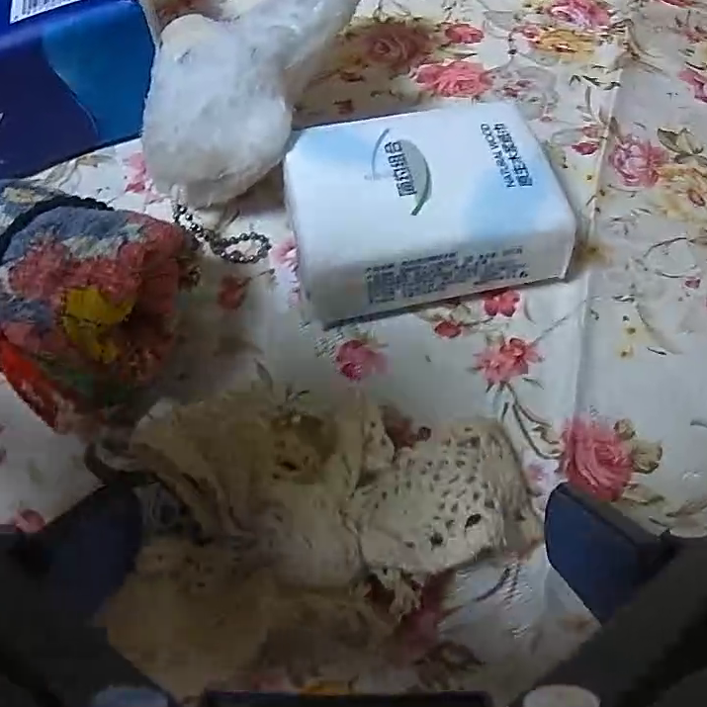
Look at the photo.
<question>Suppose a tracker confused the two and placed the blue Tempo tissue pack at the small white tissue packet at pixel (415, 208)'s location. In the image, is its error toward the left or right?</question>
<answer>right</answer>
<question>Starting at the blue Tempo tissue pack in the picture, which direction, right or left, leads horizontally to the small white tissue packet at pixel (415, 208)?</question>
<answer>right</answer>
